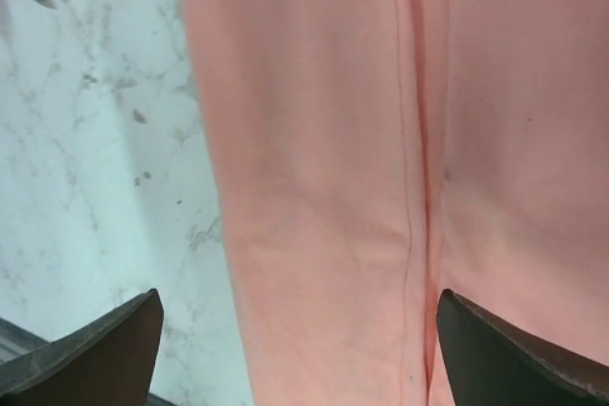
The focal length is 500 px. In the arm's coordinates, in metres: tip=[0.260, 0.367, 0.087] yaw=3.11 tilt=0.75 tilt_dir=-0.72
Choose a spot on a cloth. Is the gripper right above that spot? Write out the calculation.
Cloth: at (467, 114)
Spot straight below the gripper: (400, 228)
Offset right in the picture ≈ 0.023 m
Offset up in the picture ≈ 0.048 m
Picture right, in the arm's axes = (cos(yaw), sin(yaw)) = (cos(3.11), sin(3.11)) = (-1.000, 0.032)
Picture up, in the arm's axes = (-sin(yaw), cos(yaw)) = (-0.032, -1.000)
Move = offset right × picture right + offset up × picture up = 0.023 × (-1.000, 0.032) + 0.048 × (-0.032, -1.000) = (-0.025, -0.047) m
New position = tip + move = (0.260, 0.367) + (-0.025, -0.047) = (0.235, 0.320) m
Length of the move = √((-0.025)² + (-0.047)²) = 0.053 m
Lined up (within 0.02 m)? 0.053 ≥ 0.02, so no
